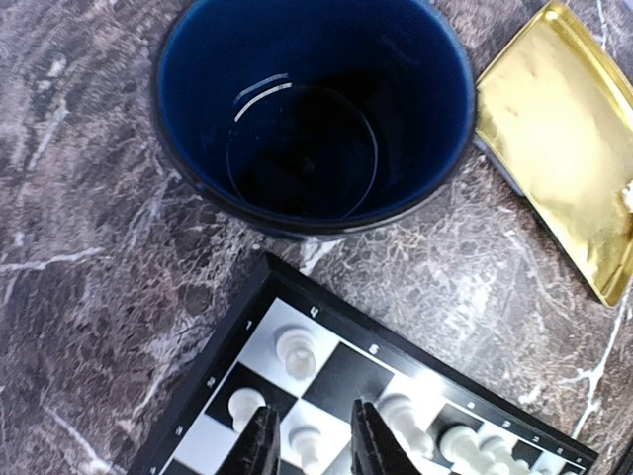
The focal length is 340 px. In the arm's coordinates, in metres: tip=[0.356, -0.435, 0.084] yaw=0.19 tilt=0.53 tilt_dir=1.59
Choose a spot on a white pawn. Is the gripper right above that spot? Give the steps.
White pawn: at (303, 447)
Where the gripper would land: (305, 375)
Gap right in the image ≈ -0.003 m
Gap up in the image ≈ -0.036 m
Image right, in the arm's axes = (cos(yaw), sin(yaw)) = (cos(0.19), sin(0.19)) = (0.982, 0.189)
Image up, in the arm's axes = (-sin(yaw), cos(yaw)) = (-0.189, 0.982)
Move = gap right × image right + gap up × image up = -0.003 × (0.982, 0.189) + (-0.036) × (-0.189, 0.982) = (0.004, -0.036) m
Target = tip + move = (0.356, -0.435) + (0.004, -0.036) = (0.360, -0.471) m
Length of the move = √(0.004² + (-0.036)²) = 0.036 m
Lined up (within 0.02 m)? 0.036 ≥ 0.02, so no
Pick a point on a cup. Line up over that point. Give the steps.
Cup: at (312, 99)
Where the gripper would land: (305, 375)
Gap right in the image ≈ 0.006 m
Gap up in the image ≈ 0.127 m
Image right, in the arm's axes = (cos(yaw), sin(yaw)) = (cos(0.19), sin(0.19)) = (0.982, 0.189)
Image up, in the arm's axes = (-sin(yaw), cos(yaw)) = (-0.189, 0.982)
Move = gap right × image right + gap up × image up = 0.006 × (0.982, 0.189) + 0.127 × (-0.189, 0.982) = (-0.018, 0.126) m
Target = tip + move = (0.356, -0.435) + (-0.018, 0.126) = (0.338, -0.309) m
Length of the move = √((-0.018)² + 0.126²) = 0.127 m
Lined up before moving (within 0.02 m)? 0.127 ≥ 0.02, so no
